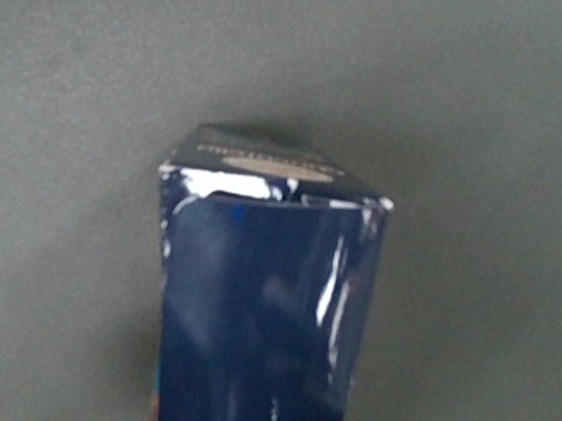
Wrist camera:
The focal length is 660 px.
> How distant is the cookie box at pixel column 258, row 364 from the spot at column 177, row 134?
3.4 in
> How distant is the spot at column 510, row 101 from the spot at column 247, row 218?
4.4 in
> How distant is the spot at column 224, row 19 from the spot at column 87, row 355?
4.1 in
